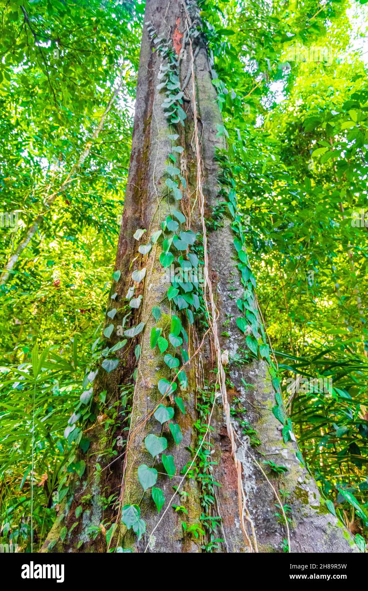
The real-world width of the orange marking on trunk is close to 0.1 m.
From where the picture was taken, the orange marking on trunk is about 3.5 m away.
